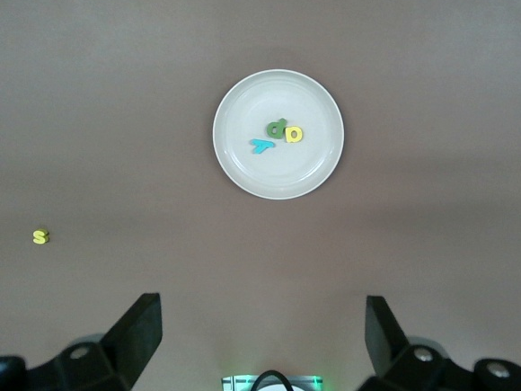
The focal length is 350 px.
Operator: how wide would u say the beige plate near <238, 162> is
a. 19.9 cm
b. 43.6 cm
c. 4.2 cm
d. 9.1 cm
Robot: a.
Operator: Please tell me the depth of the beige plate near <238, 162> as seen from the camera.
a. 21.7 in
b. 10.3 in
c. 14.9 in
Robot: a.
